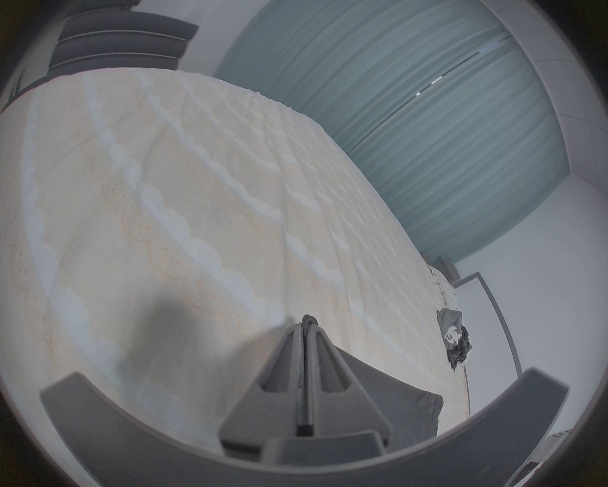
**Give the depth of the surface at (221, 224) relative to the camera. Reply in plain English.**
I'd estimate 11.4 cm.

**Give the depth of the surface at (162, 282) relative to the camera. Reply in plain English.**
I'd estimate 6.9 cm.

**Give the depth of the surface at (369, 98) relative to the camera. Reply in plain English.**
I'd estimate 100.3 cm.

**Give the depth of the surface at (170, 239) relative to the camera. Reply in plain English.**
I'd estimate 8.3 cm.

**Give the depth of the surface at (290, 152) relative to the camera. Reply in plain English.**
I'd estimate 27.5 cm.

**Give the depth of the surface at (277, 205) relative to the camera. Reply in plain English.**
I'd estimate 17.0 cm.

**Determine whether the surface at (236, 234) is positioned at a distance of less than 18 cm from the camera.**
Yes.

